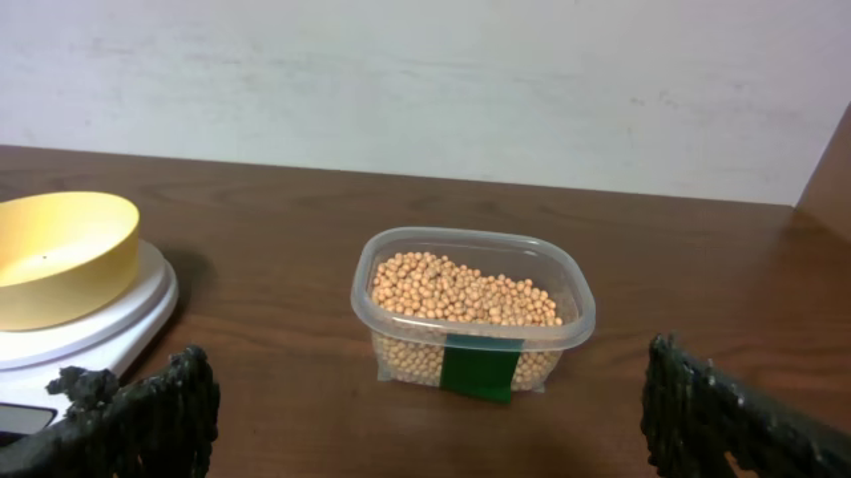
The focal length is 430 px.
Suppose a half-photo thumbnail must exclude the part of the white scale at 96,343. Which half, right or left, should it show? Right.
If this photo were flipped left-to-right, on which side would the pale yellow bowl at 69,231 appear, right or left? Right.
